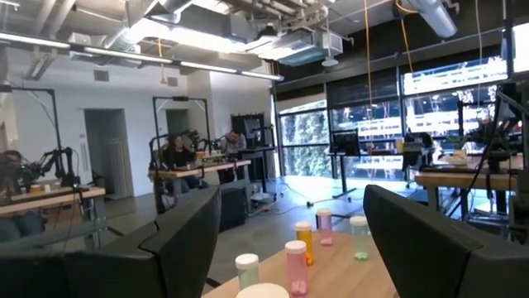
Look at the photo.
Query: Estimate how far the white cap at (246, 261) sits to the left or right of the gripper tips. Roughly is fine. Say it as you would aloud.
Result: Left by three centimetres
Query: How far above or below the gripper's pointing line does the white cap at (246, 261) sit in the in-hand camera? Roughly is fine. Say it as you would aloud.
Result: Down by sixteen centimetres
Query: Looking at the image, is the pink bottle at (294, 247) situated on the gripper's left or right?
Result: Right
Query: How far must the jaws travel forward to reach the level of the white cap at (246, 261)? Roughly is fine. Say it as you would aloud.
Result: Fifteen centimetres
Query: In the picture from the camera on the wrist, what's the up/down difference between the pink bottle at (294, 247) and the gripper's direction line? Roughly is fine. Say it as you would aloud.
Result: Down by seventeen centimetres
